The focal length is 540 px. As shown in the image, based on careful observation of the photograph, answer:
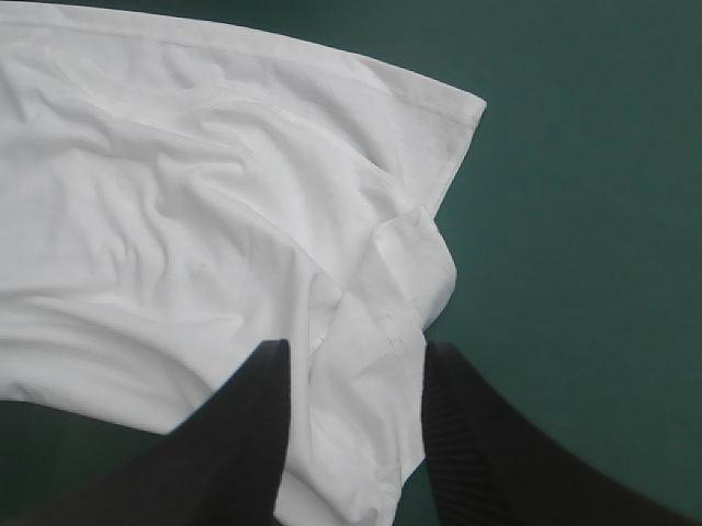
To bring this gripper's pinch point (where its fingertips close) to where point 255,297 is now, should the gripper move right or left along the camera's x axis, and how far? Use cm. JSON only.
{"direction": "left", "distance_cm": 6.6}

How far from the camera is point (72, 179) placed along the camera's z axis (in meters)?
0.41

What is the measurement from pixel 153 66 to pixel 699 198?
0.40m

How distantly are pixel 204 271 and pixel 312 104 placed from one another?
14.4 centimetres

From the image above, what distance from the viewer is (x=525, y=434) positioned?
0.08m

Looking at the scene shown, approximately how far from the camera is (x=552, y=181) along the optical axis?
36.8 centimetres

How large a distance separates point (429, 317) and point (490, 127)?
142 millimetres

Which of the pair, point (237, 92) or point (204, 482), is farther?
point (237, 92)

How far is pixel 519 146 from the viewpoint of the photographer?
0.38 m

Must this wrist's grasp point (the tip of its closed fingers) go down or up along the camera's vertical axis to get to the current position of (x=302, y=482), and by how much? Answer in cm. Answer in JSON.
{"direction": "down", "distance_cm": 11.3}

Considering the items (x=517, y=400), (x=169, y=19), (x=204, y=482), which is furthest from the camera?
(x=169, y=19)

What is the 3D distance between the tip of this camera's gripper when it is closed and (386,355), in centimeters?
21.4

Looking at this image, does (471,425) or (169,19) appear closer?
(471,425)

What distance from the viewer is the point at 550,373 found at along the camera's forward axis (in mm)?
343

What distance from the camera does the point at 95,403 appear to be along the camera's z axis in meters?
0.37

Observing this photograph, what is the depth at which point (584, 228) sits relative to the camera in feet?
1.18

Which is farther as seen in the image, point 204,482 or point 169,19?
point 169,19

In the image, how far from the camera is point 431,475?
0.11 m

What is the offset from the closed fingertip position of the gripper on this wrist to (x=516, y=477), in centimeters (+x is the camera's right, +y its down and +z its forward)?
(2.0, -0.1, -5.2)

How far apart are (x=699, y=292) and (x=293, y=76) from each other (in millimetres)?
309

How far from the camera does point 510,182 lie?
371 mm

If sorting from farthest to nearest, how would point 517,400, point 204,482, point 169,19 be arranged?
point 169,19 > point 517,400 > point 204,482

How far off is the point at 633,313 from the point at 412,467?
16.7cm

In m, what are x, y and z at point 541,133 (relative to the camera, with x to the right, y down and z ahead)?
(0.132, -0.072, 0.376)

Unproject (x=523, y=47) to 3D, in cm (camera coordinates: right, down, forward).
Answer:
(12.5, -13.7, 39.2)

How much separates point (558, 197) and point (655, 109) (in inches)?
3.54

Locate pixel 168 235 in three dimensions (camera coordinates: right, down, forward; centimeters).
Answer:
(-13.0, -0.2, 38.8)
